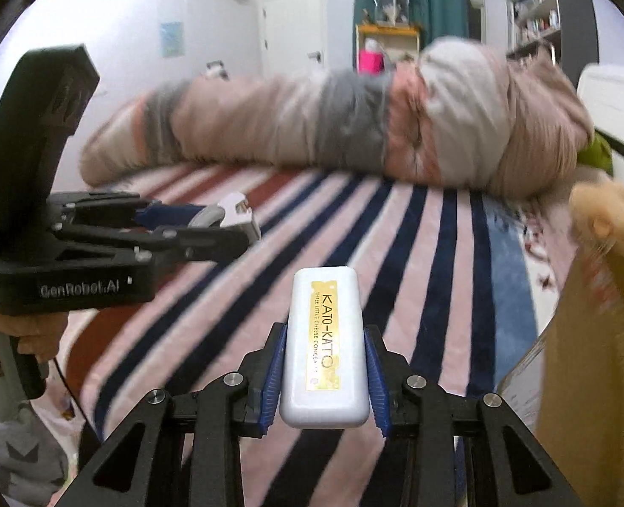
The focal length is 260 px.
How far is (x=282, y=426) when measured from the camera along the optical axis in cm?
18.4

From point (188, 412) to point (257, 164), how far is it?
25.69 inches

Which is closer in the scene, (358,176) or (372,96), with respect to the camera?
(372,96)

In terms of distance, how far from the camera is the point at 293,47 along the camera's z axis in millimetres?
2454

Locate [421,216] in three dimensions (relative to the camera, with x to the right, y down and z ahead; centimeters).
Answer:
(19.3, -6.7, 43.3)

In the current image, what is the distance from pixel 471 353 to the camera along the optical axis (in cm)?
22.1

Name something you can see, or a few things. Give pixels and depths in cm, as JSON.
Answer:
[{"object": "white tin", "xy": [324, 349], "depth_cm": 10.1}]

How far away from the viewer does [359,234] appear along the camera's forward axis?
0.395 m

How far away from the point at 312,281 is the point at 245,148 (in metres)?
0.551

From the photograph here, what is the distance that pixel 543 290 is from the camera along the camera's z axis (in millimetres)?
266

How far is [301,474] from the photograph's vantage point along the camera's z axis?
148mm

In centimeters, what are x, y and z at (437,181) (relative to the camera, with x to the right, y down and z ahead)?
(26.5, -15.6, 49.8)

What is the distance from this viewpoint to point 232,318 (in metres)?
0.276

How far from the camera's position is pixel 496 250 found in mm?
348

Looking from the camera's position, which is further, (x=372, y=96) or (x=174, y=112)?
(x=174, y=112)

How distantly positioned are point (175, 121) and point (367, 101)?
50.9 centimetres

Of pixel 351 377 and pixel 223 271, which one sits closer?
pixel 351 377

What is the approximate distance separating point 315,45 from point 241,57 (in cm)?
88.9
